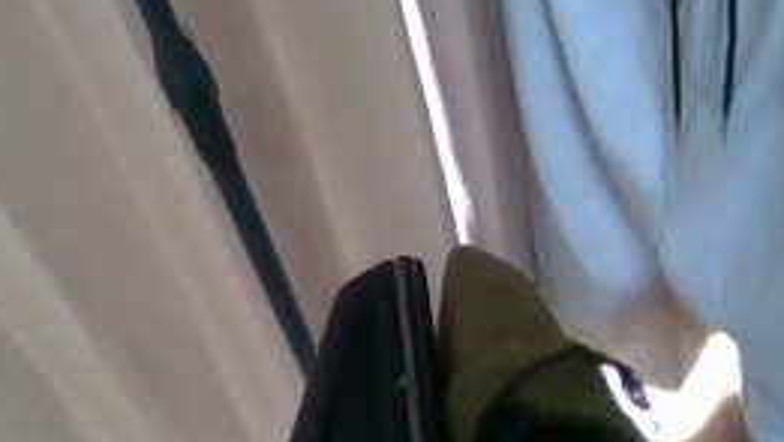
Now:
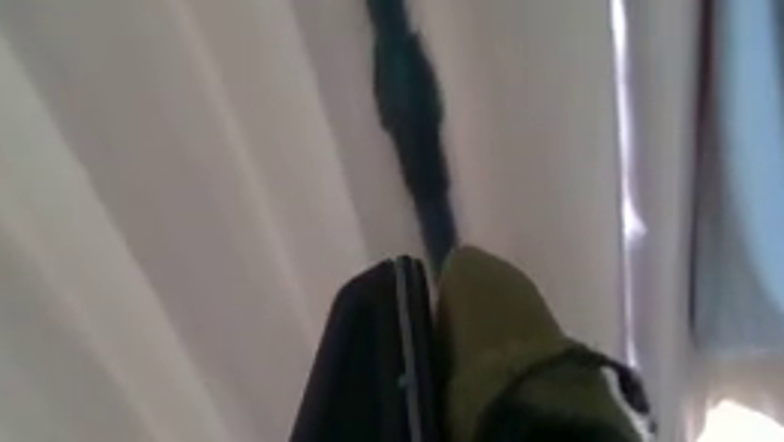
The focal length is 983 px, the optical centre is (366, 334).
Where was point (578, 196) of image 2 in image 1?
[391, 174]
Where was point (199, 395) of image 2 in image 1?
[93, 359]
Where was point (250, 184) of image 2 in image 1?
[110, 168]
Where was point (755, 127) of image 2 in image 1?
[543, 113]
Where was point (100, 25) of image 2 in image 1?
out of view
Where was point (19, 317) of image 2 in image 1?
out of view
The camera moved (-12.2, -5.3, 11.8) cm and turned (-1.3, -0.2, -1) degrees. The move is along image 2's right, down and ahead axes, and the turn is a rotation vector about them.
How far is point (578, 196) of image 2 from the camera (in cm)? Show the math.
In image 1: (391, 174)
Lens distortion: small
Corrected for the turn = (391, 174) rotated by (1.3, 0.2, 1) degrees = (398, 151)
Parallax in x = 398 - 578 = -180 px
Pixels from centre = 398 - 366 = 32 px
Depth = (focal length * move right - pixels from centre * move ahead) / parallax = (983 * (-12.2) - 32 * 11.8) / (-180) = (-11992.6 - 377.6) / (-180) = -12370.2 / (-180) = 68.7 cm
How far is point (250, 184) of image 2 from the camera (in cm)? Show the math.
In image 1: (110, 168)
Lens distortion: small
Corrected for the turn = (110, 168) rotated by (1.3, 0.2, 1) degrees = (116, 141)
Parallax in x = 116 - 250 = -134 px
Pixels from centre = 116 - 366 = -250 px
Depth = (focal length * move right - pixels from centre * move ahead) / parallax = (983 * (-12.2) - (-250) * 11.8) / (-134) = (-11992.6 - (-2950)) / (-134) = -9042.6 / (-134) = 67.5 cm
